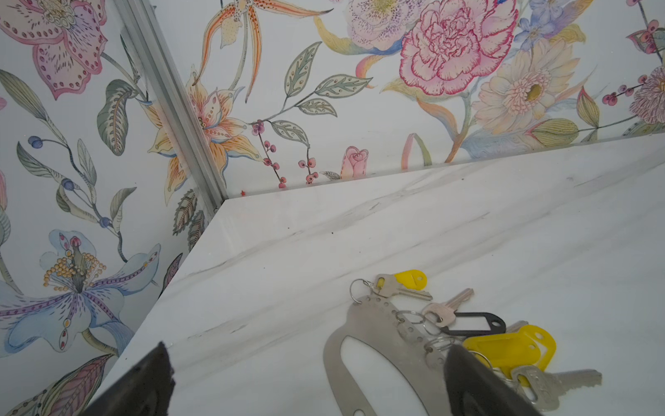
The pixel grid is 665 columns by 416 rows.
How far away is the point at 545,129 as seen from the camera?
474 millimetres

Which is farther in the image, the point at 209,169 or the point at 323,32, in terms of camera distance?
the point at 209,169

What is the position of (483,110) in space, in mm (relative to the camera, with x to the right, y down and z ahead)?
(236, -144, 464)

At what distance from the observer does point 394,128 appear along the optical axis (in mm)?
482

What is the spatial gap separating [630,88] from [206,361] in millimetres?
652

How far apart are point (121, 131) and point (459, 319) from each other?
17.94 inches

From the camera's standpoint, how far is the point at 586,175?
0.371 meters

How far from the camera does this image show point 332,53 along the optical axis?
0.429 m

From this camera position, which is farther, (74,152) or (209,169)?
(209,169)

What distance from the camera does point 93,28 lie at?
1.096 feet

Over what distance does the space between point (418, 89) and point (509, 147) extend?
0.180 m

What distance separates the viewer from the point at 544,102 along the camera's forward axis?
45.7cm

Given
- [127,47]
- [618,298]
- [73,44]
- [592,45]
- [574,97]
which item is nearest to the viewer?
[618,298]

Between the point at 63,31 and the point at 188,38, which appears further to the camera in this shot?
the point at 188,38

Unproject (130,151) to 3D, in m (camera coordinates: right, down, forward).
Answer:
(-0.290, -0.075, 0.374)

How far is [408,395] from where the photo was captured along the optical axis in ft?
0.665

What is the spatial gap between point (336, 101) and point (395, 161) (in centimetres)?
14.4

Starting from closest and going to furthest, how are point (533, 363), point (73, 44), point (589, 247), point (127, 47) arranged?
point (533, 363) → point (589, 247) → point (73, 44) → point (127, 47)

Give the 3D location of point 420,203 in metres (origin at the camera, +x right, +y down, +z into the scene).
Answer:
(0.116, -0.006, 0.386)

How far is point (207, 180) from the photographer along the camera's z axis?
508mm

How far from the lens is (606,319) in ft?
0.743

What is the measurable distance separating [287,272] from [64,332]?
9.43 inches

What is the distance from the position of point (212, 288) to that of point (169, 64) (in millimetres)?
347
